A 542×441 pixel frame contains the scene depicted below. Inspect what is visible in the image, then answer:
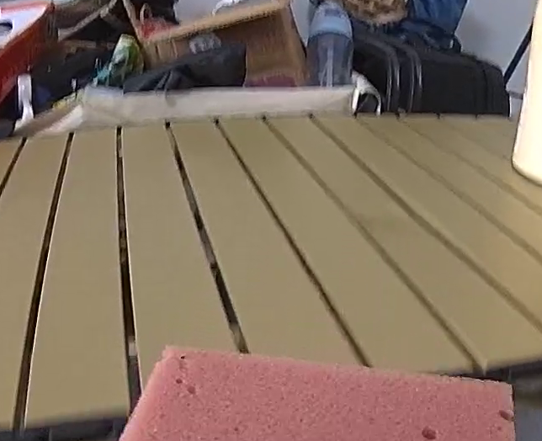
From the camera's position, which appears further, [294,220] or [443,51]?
[443,51]

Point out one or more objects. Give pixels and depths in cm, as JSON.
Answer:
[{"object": "slatted table", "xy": [314, 243], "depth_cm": 46.1}]

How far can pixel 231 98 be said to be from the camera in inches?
32.99

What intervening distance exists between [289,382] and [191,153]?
1.726ft

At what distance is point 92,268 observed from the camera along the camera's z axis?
0.423 m

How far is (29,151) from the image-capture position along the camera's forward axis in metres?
0.692

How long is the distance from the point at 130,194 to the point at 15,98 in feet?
1.430

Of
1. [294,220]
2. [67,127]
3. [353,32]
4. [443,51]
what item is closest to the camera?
[294,220]

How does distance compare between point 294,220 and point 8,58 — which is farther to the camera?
point 8,58

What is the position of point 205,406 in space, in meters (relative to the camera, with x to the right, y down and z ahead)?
(-0.016, 0.045, 0.149)

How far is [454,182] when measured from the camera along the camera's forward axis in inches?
23.60

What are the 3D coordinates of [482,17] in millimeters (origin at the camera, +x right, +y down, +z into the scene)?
(493, -504, 1401)

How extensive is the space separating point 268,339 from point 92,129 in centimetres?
52.6

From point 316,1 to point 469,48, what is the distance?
0.413 metres

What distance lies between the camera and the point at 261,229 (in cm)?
48.0

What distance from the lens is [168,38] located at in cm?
93.3

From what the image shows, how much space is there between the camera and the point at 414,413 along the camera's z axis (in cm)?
14.4

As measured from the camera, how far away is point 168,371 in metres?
0.160
